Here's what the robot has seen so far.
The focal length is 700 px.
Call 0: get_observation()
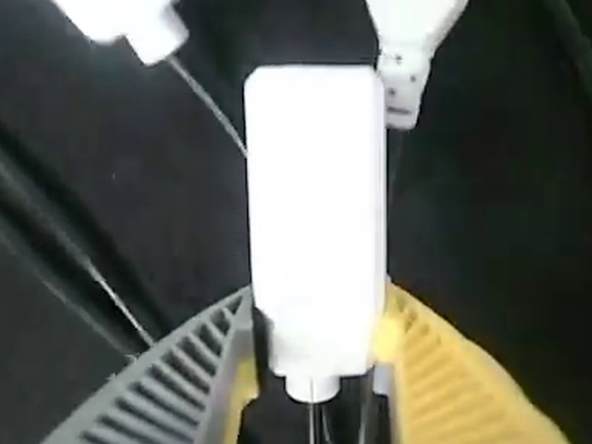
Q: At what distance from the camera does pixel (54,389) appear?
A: Its depth is about 17.2cm.
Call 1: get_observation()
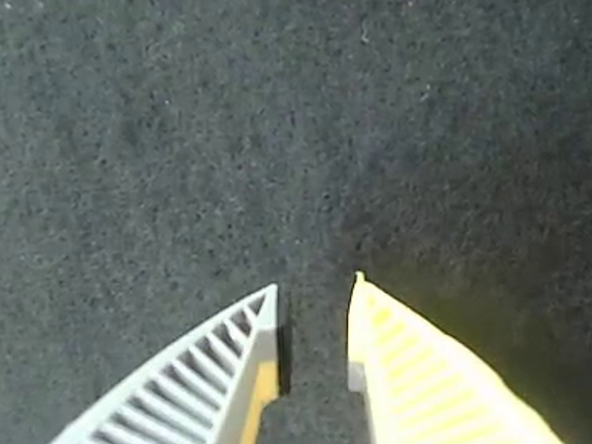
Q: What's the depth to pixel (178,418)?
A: Looks like 9.4cm.
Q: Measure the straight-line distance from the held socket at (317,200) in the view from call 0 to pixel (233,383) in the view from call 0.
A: ~3.1cm
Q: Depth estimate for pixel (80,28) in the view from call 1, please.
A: Pixel (80,28) in the view from call 1 sits about 15.9cm away.
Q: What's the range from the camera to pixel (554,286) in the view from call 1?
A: Around 12.5cm.
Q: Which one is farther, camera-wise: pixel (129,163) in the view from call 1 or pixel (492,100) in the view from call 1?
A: Pixel (129,163) in the view from call 1 is further.
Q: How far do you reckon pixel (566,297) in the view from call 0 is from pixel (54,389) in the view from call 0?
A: 12.2cm or so.
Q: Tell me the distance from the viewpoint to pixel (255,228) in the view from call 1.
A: 14.5cm from the camera.
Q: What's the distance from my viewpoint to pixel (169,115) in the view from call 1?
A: About 15.1cm.
